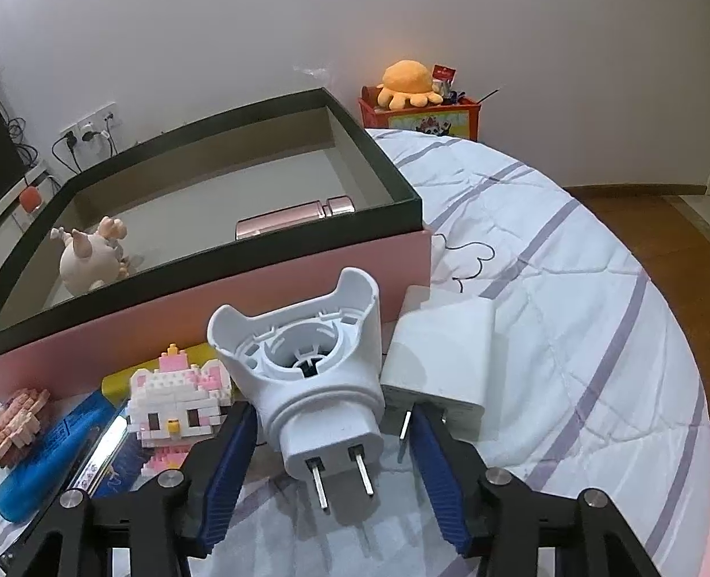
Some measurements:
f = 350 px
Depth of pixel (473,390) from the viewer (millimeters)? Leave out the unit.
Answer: 112
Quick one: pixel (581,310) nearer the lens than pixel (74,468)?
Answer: nope
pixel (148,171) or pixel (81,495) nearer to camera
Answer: pixel (81,495)
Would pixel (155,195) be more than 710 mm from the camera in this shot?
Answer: nope
